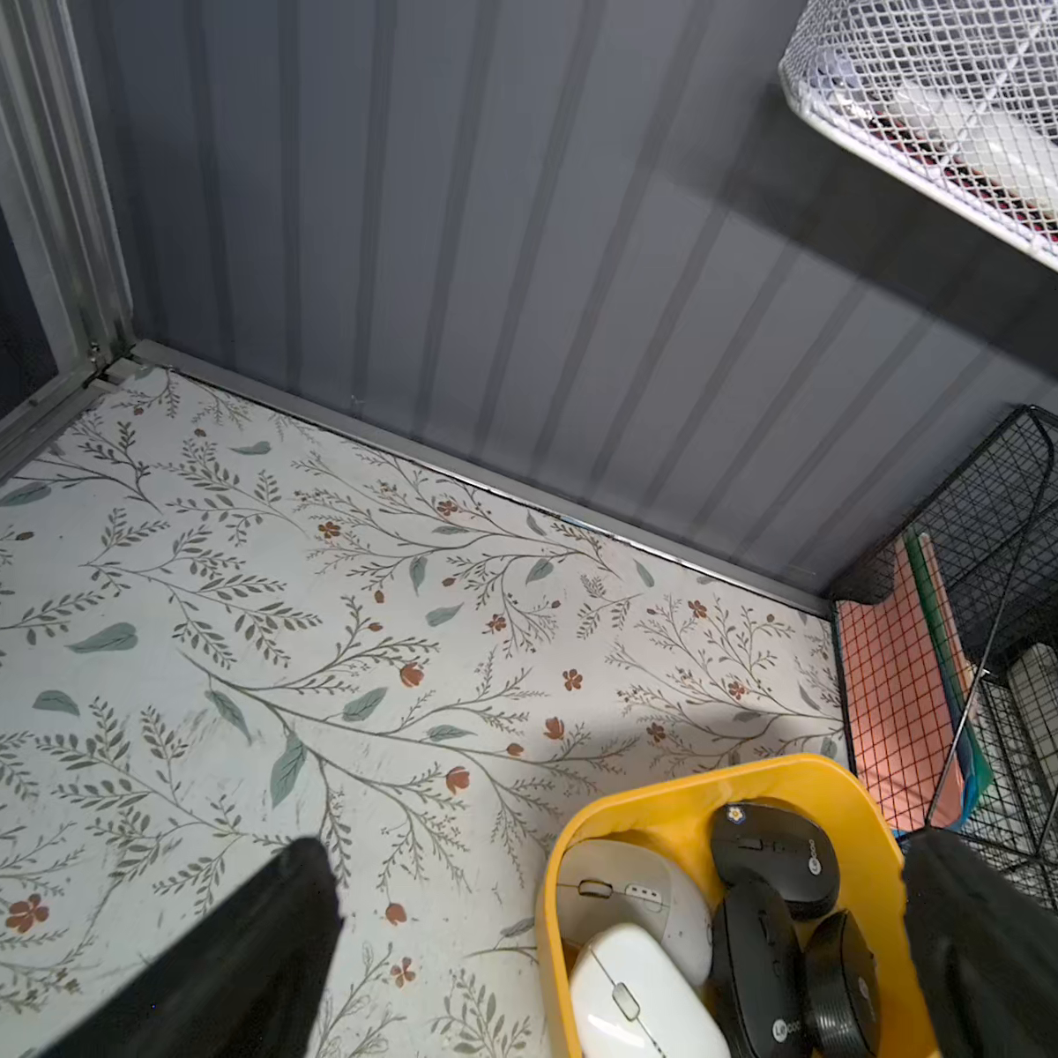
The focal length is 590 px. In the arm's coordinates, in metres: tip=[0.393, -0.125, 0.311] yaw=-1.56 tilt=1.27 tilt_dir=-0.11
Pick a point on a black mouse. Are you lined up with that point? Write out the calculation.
Black mouse: at (765, 843)
Spot straight below the gripper: (404, 1057)
Gap right in the picture: about 0.208 m
Gap up in the picture: about 0.106 m
Picture right, in the arm's axes = (cos(yaw), sin(yaw)) = (cos(-1.56), sin(-1.56)) = (0.011, -1.000)
Picture up, in the arm's axes = (-sin(yaw), cos(yaw)) = (1.000, 0.011)
Move = gap right * picture right + gap up * picture up = 0.208 * (0.011, -1.000) + 0.106 * (1.000, 0.011) = (0.108, -0.207) m
Goal = tip + move = (0.393, -0.125) + (0.108, -0.207) = (0.501, -0.332) m
Length of the move = sqrt(0.108^2 + (-0.207)^2) = 0.233 m
Lined up (within 0.02 m)? 0.233 >= 0.02, so no
